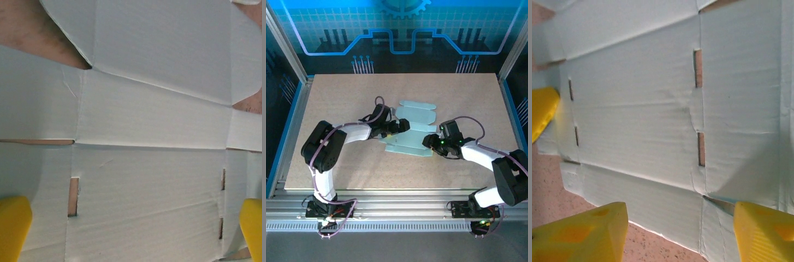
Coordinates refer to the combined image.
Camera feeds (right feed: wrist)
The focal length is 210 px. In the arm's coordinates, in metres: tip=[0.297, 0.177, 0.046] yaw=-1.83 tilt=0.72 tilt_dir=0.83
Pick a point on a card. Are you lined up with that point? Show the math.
Card: pixel (638, 109)
Going straight down, the gripper lands at: (718, 186)
Offset right in the image: about -0.064 m
Offset up in the image: about 0.042 m
Image right, in the arm's axes = (cos(yaw), sin(yaw)) = (cos(-1.83), sin(-1.83)) = (-0.256, -0.967)
Image up, in the arm's axes = (-sin(yaw), cos(yaw)) = (0.967, -0.256)
Move = offset right * image right + offset up * image up = -0.064 * (-0.256, -0.967) + 0.042 * (0.967, -0.256) = (0.057, 0.051) m
New position = tip + move = (0.297, 0.177) + (0.057, 0.051) = (0.354, 0.228) m
Length of the move = sqrt(0.057^2 + 0.051^2) = 0.076 m
Lined up (within 0.02 m)? 0.076 >= 0.02, so no
